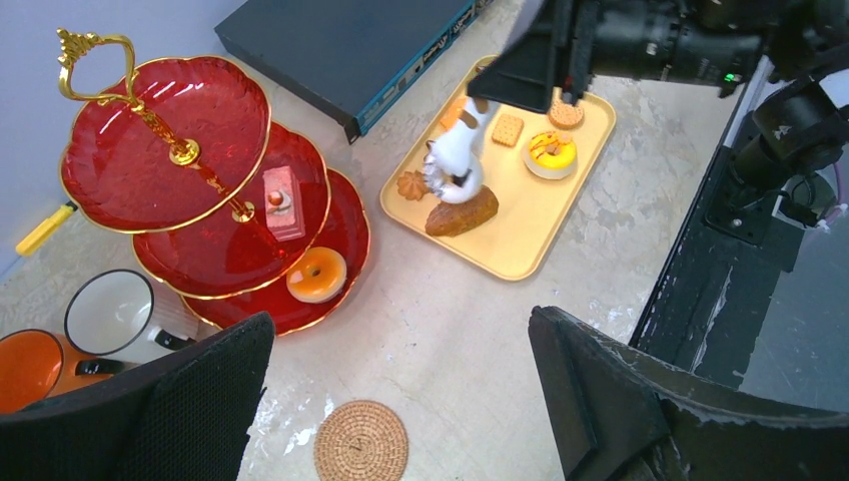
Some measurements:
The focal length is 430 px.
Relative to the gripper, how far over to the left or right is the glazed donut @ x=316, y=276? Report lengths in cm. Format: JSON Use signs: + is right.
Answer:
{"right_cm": -12.3}
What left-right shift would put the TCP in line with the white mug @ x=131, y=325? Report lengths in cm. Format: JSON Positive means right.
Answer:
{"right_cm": -30.1}
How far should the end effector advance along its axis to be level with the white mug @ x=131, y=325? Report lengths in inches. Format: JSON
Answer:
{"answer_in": 6.1}
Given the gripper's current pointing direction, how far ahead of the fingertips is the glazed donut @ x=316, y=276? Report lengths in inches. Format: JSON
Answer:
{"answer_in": 8.8}
